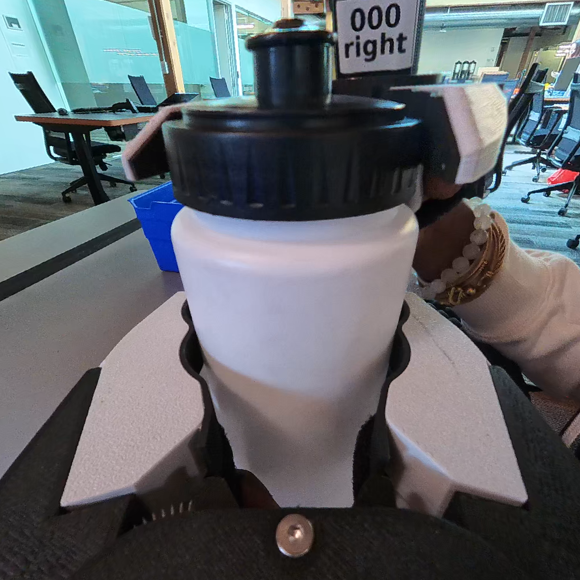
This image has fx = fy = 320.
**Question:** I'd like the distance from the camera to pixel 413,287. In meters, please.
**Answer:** 0.389 m.

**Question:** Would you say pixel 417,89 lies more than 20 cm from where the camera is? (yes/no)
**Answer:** No.

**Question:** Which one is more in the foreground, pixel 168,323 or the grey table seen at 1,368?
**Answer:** Pixel 168,323 is closer to the camera.

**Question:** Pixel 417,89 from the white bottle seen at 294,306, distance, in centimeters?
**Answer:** Somewhere around 6.4 cm.

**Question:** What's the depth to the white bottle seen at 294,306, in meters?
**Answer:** Roughly 0.072 m from the viewpoint.

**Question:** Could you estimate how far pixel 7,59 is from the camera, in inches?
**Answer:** That's 165.9 in.

